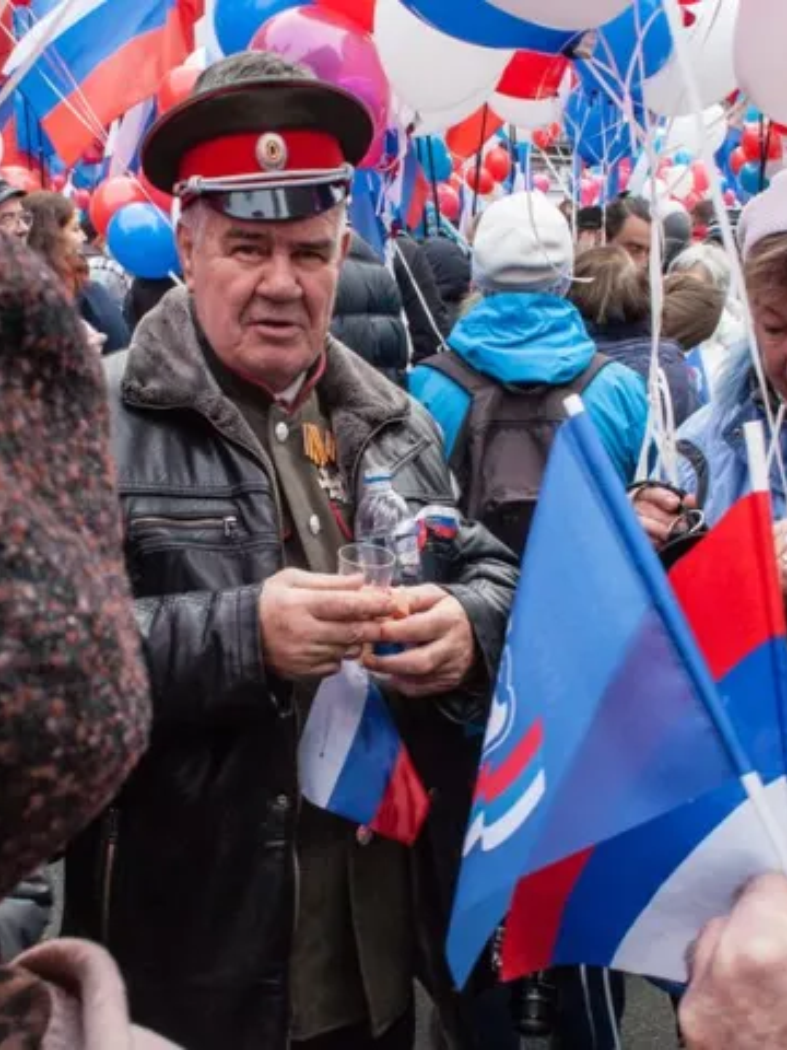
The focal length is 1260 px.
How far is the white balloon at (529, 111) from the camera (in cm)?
539.8
